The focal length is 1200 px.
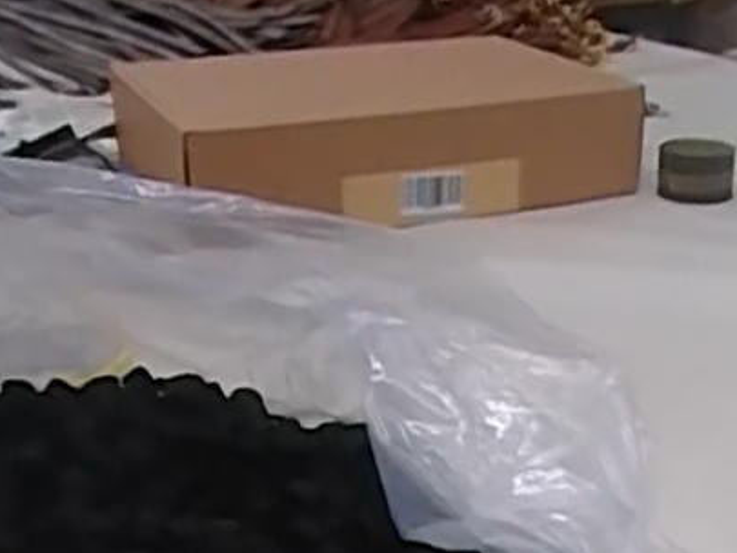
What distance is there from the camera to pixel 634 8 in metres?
2.355

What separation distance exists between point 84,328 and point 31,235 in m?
0.052

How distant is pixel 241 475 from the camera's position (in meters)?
0.457

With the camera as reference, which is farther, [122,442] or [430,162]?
[430,162]

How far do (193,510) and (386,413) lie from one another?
3.79 inches

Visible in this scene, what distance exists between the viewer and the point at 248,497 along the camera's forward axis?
1.444ft

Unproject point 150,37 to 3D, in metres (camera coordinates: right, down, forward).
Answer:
(-0.289, -0.318, 1.629)

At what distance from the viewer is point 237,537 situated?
1.372 feet

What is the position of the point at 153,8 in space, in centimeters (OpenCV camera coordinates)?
(-29.5, -37.0, 168.8)

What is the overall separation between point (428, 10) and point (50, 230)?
93.4 cm

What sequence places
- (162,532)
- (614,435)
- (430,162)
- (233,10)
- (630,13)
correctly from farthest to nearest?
1. (630,13)
2. (233,10)
3. (430,162)
4. (162,532)
5. (614,435)

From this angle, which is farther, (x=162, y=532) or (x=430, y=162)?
(x=430, y=162)

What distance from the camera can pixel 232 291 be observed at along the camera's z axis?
1.670 ft

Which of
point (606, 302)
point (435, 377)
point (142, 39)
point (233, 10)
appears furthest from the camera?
point (233, 10)

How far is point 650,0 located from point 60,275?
203.3 cm

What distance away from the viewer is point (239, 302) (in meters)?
0.511

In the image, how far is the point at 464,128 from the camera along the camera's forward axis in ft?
2.817

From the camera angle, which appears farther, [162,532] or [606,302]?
[606,302]

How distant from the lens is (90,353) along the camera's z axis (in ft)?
1.815

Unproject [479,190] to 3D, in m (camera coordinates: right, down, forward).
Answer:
(0.081, -0.063, 0.880)

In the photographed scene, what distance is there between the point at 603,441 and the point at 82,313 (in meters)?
0.279

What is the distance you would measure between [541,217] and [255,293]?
421mm

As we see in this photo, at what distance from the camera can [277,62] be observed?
3.443ft
